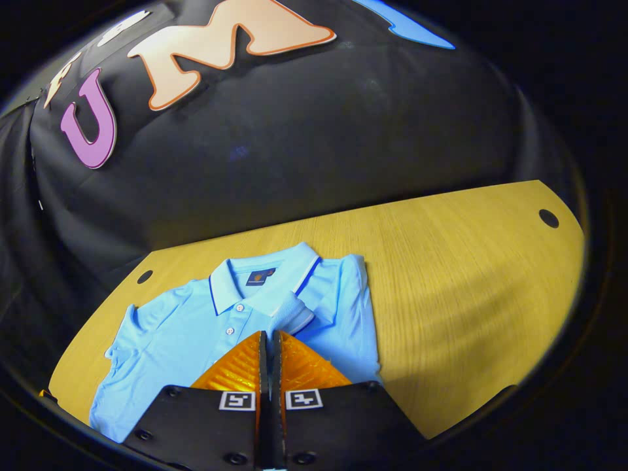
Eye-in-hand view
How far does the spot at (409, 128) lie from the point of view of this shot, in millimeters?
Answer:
277 mm
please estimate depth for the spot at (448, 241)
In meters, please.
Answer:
0.244 m
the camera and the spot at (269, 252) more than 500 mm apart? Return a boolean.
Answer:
false
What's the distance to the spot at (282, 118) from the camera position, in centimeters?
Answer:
27.9 cm
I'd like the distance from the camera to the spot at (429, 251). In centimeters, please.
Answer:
24.2 cm
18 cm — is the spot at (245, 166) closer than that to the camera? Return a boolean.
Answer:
false
